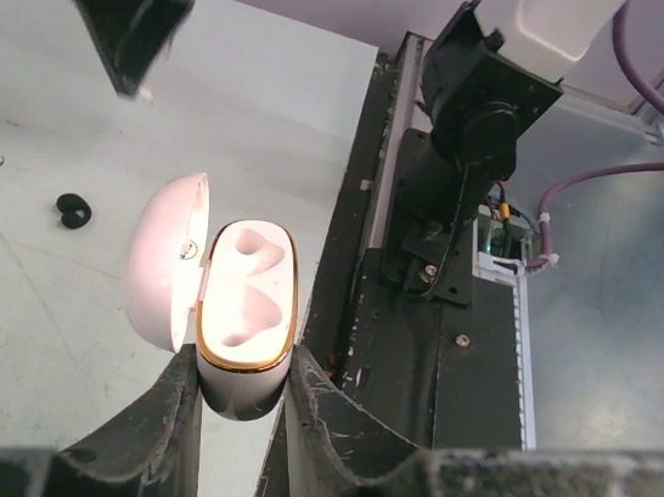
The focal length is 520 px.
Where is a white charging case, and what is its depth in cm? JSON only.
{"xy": [237, 286], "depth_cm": 12.5}
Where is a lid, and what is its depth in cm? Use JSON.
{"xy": [169, 237], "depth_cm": 11.3}
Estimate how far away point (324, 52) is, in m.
0.576
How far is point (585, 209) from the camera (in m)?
0.488
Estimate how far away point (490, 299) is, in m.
0.393
